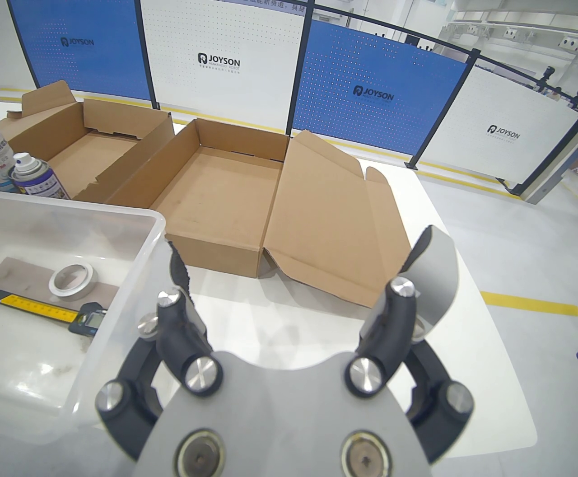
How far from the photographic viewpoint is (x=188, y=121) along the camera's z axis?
2187 mm

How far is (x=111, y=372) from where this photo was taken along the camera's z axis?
0.505ft

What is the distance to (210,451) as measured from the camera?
0.148 ft

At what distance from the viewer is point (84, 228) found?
24.5 centimetres

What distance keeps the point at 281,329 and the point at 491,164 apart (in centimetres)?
319.3

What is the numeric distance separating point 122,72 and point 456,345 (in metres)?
3.153

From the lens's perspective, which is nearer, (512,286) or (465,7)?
(512,286)

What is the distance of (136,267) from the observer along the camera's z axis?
188 mm

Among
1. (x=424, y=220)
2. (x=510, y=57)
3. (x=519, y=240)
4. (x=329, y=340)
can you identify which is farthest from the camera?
(x=510, y=57)

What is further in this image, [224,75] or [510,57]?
[510,57]

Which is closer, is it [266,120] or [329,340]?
[329,340]

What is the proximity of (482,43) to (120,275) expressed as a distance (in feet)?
12.789

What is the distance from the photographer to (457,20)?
220.5 cm

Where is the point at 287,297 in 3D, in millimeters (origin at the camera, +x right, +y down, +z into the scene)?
(-1, 93, 297)

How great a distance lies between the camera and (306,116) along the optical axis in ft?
7.313

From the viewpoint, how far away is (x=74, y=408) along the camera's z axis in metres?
0.118

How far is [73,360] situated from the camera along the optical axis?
205 millimetres

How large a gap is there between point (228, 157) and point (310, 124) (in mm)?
2066

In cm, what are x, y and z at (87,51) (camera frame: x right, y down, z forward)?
(-200.4, -178.2, 190.5)

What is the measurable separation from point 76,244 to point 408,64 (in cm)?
249.5

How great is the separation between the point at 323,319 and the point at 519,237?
2548mm

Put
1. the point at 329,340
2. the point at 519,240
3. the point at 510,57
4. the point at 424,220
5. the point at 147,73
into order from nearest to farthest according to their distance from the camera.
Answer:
1. the point at 329,340
2. the point at 424,220
3. the point at 519,240
4. the point at 147,73
5. the point at 510,57

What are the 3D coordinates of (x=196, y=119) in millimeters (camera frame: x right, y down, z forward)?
(-200, -240, 461)
